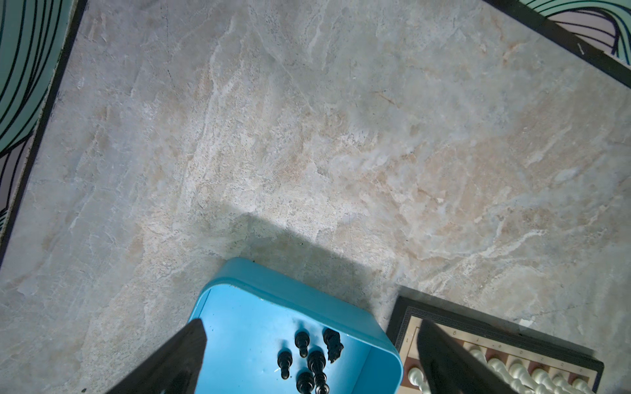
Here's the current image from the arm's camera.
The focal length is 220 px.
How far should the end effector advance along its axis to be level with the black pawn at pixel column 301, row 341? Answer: roughly 8.4 centimetres
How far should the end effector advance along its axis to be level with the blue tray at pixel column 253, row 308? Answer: roughly 9.9 centimetres
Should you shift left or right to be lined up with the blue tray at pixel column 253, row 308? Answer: left
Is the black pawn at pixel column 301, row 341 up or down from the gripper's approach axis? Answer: down
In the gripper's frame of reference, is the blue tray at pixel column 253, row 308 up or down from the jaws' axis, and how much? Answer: down: 10.6 centimetres
